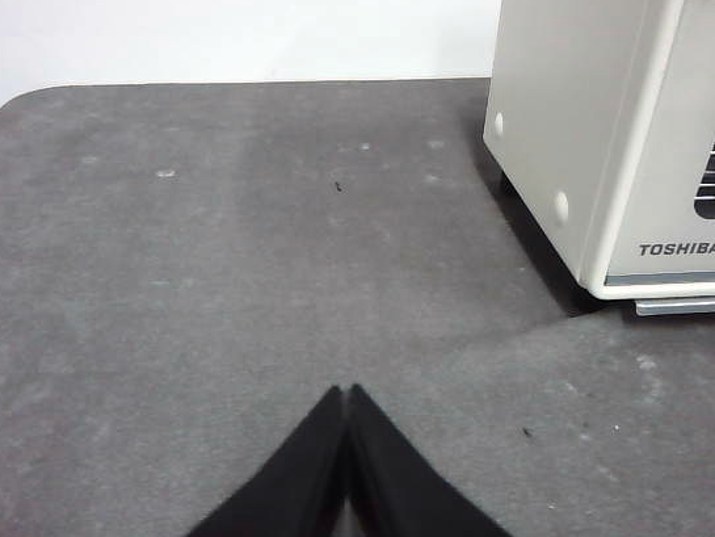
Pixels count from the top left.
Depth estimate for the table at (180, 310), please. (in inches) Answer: 13.3
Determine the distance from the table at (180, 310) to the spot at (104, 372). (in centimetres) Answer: 5.6
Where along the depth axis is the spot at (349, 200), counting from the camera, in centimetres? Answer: 45.2
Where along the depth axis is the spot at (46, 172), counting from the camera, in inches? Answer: 19.2
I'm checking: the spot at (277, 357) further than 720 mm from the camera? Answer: nope
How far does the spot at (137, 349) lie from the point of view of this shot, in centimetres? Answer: 30.9
